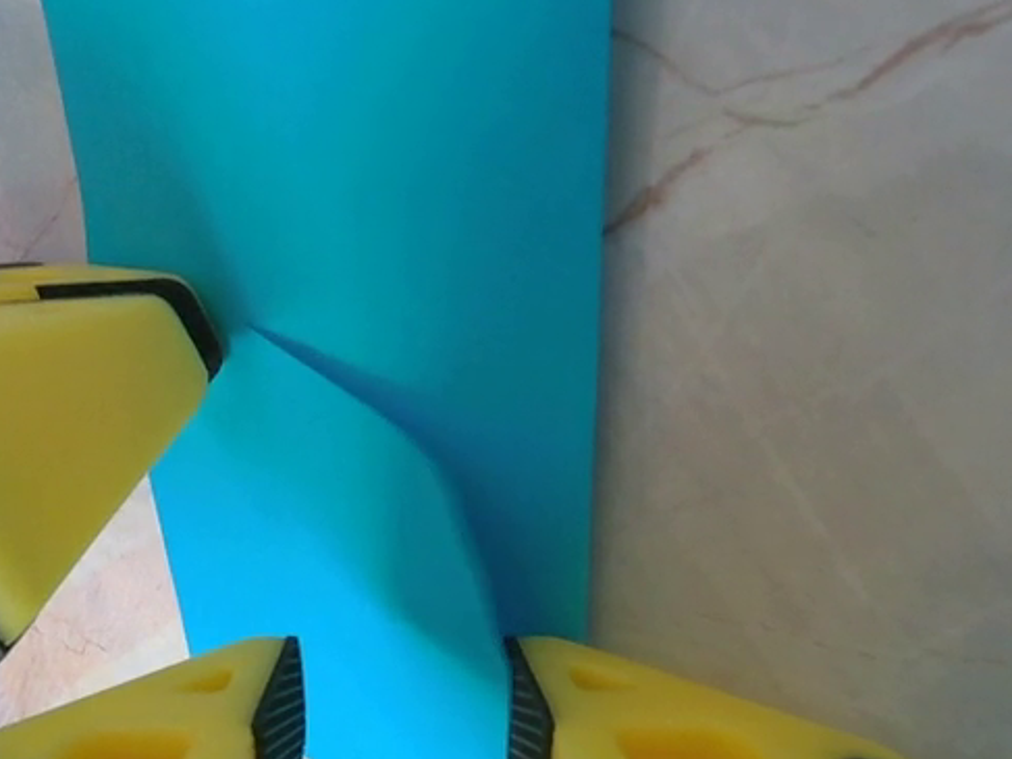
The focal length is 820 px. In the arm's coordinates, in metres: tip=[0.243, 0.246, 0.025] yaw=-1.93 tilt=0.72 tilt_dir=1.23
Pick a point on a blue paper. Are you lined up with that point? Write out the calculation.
Blue paper: at (335, 73)
Going straight down, the gripper lands at: (476, 608)
Gap right in the picture ≈ -0.020 m
Gap up in the picture ≈ 0.063 m
Picture right, in the arm's axes = (cos(yaw), sin(yaw)) = (cos(-1.93), sin(-1.93)) = (-0.352, -0.936)
Picture up, in the arm's axes = (-sin(yaw), cos(yaw)) = (0.936, -0.352)
Move = gap right × picture right + gap up × picture up = -0.020 × (-0.352, -0.936) + 0.063 × (0.936, -0.352) = (0.066, -0.003) m
New position = tip + move = (0.243, 0.246) + (0.066, -0.003) = (0.309, 0.243) m
Length of the move = √(0.066² + (-0.003)²) = 0.066 m
Lined up (within 0.02 m)? 0.066 ≥ 0.02, so no
